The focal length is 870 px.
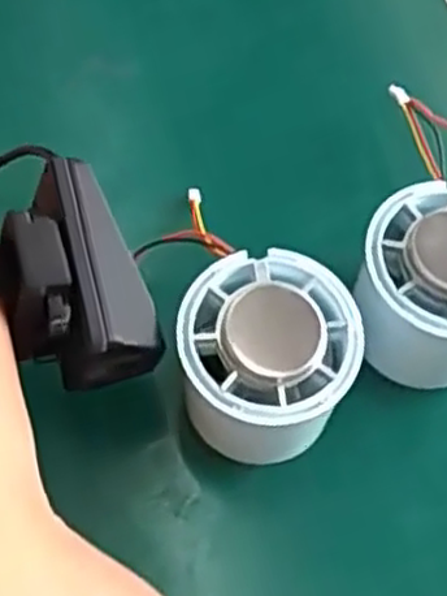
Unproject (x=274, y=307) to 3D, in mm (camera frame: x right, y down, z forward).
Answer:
(16, 2, 263)

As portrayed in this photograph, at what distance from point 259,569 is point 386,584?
0.04m

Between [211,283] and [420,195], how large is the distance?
0.08 m

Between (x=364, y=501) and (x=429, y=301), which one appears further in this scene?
(x=364, y=501)

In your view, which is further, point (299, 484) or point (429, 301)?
point (299, 484)

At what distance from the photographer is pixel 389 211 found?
285mm

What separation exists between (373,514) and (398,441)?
0.085 ft

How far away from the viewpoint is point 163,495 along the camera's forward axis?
11.81 inches

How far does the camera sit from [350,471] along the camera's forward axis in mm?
303

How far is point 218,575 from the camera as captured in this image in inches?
11.39

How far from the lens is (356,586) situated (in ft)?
0.95

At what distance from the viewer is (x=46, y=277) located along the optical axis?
25.2 centimetres

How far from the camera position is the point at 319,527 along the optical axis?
296 millimetres

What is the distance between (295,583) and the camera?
0.947 ft

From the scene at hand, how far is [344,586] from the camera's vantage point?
28.9 cm

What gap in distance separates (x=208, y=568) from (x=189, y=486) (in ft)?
0.09

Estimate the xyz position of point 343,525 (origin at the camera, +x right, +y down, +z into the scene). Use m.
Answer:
(0.039, 0.073, 0.297)

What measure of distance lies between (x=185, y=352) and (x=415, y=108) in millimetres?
152

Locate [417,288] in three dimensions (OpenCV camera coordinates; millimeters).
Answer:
(61, -4, 272)

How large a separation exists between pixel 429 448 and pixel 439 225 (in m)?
0.08
